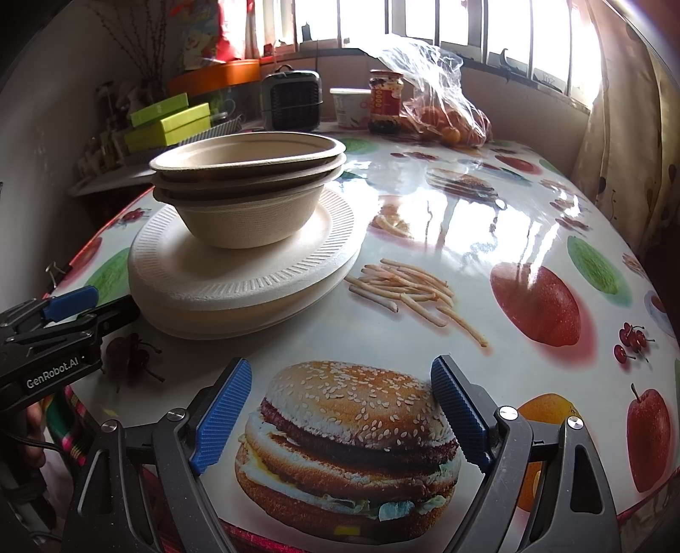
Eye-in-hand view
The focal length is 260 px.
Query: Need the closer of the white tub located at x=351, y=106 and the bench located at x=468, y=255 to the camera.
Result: the bench
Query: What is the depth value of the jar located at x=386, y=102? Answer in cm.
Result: 39.3 centimetres
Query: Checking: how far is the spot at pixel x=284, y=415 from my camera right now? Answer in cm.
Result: 10.4 centimetres
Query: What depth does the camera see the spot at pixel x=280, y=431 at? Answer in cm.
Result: 9.9 centimetres
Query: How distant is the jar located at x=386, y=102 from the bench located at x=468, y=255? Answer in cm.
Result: 38.7 centimetres
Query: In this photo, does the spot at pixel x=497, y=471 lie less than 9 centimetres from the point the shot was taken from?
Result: yep
